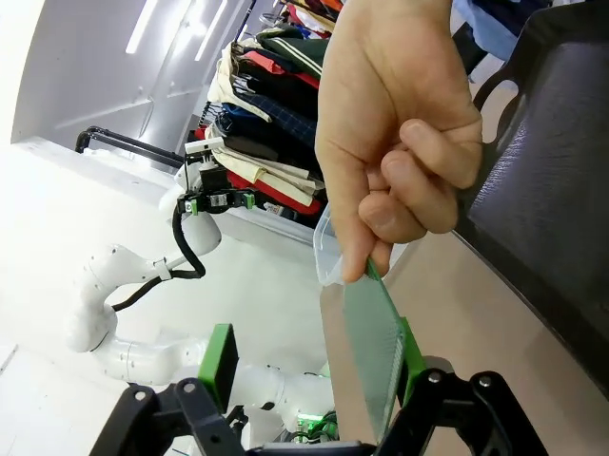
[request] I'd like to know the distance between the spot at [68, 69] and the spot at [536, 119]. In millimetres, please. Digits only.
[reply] 2537
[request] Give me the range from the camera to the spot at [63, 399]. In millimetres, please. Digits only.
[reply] 2130
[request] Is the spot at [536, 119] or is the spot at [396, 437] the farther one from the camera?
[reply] spot at [536, 119]
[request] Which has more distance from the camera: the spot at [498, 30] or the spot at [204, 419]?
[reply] spot at [498, 30]
